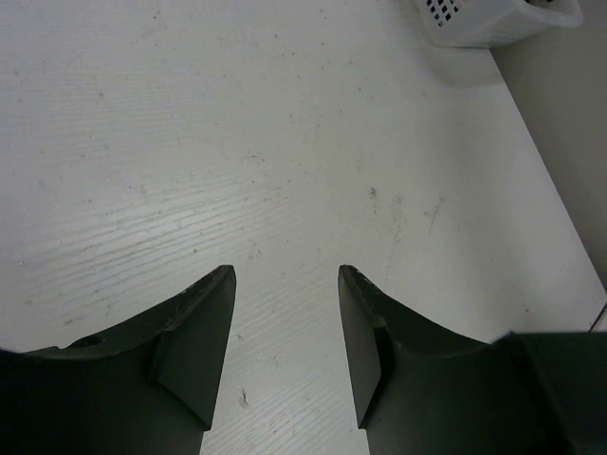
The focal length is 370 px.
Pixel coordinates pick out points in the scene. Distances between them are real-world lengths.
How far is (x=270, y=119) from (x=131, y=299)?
0.547 feet

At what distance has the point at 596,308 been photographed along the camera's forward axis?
20.04 inches

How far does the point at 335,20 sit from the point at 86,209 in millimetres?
302

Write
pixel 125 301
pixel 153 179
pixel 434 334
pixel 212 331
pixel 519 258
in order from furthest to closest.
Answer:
pixel 519 258
pixel 153 179
pixel 125 301
pixel 212 331
pixel 434 334

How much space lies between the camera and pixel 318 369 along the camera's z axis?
0.250 meters

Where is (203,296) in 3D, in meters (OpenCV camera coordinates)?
(-0.027, 0.019, 0.109)

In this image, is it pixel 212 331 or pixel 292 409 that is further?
pixel 292 409

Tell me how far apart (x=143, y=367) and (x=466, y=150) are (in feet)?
1.476

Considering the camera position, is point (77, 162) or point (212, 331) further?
point (77, 162)

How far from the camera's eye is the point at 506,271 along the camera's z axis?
1.348ft

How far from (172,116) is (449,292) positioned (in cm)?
28.2

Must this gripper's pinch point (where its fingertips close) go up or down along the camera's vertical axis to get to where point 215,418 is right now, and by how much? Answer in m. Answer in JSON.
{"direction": "down", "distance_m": 0.088}

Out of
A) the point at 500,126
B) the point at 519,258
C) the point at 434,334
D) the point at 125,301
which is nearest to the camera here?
the point at 434,334

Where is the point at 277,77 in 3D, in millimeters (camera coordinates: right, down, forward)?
(-16, -128, 304)

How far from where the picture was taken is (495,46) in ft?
1.809

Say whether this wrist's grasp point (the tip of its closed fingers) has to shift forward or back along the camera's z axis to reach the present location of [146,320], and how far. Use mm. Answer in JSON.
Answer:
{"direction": "back", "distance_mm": 60}

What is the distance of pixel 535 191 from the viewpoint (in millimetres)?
505

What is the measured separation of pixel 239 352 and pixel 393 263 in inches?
6.18

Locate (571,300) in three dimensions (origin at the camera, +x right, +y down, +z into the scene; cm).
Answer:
(35.9, 8.8, 47.7)

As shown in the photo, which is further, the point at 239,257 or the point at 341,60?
the point at 341,60

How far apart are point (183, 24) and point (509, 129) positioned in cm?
45.5

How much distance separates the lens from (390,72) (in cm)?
39.4

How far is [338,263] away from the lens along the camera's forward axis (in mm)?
285

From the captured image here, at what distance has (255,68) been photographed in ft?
0.964

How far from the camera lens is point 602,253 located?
0.562 metres

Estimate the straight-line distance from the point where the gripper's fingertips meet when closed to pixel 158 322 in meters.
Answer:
0.068

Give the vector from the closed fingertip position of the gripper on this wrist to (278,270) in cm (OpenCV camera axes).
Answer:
(-0.8, 0.9, 10.5)
